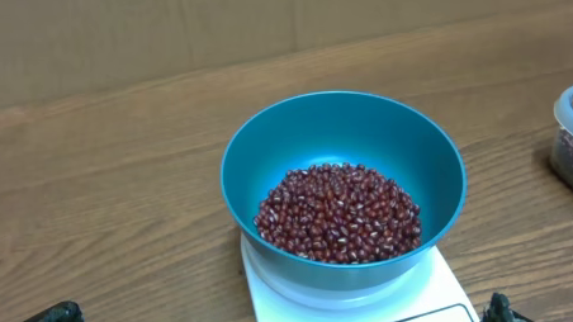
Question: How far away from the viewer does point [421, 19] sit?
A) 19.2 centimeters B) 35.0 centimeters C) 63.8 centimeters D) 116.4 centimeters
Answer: C)

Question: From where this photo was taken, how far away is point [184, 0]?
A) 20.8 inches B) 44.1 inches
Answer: A)

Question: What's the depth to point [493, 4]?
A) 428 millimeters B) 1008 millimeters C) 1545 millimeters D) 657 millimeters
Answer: D)

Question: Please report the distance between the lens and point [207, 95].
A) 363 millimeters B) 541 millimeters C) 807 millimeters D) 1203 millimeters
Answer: B)

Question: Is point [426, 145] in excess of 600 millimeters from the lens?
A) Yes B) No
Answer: B)

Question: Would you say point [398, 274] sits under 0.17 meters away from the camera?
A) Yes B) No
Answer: B)

